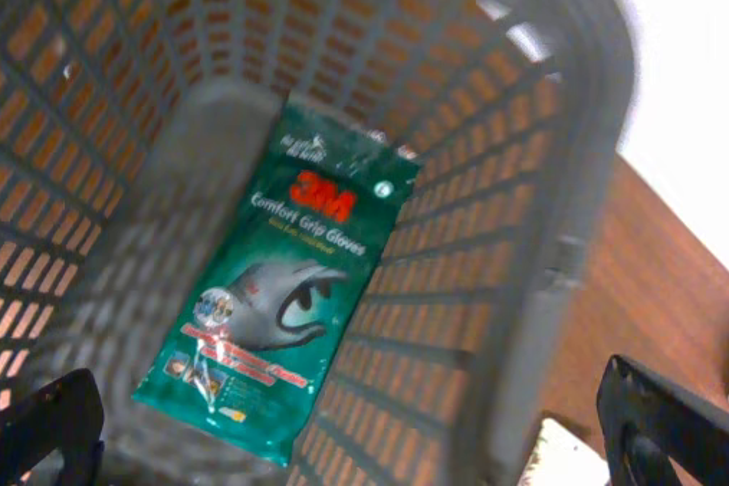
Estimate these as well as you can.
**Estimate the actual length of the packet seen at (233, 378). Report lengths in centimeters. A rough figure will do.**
~30 cm

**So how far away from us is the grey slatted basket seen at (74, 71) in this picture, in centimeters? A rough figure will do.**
~27 cm

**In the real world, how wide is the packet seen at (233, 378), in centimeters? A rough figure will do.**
~13 cm

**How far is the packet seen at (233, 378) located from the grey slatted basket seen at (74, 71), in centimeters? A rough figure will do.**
~26 cm

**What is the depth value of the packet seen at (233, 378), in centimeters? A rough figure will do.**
~39 cm

